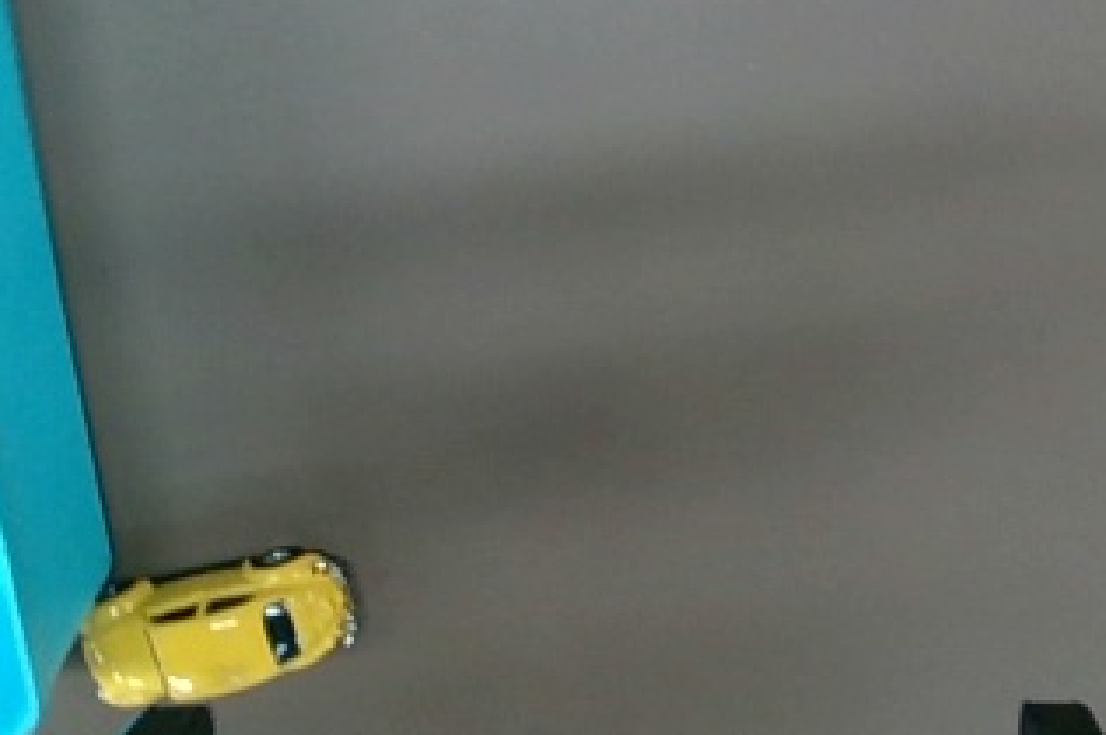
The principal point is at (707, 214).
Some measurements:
Relative to the camera, where is the yellow beetle car? Axes are x right, y down, z forward; units are m.
=> -0.200, 0.166, 0.532
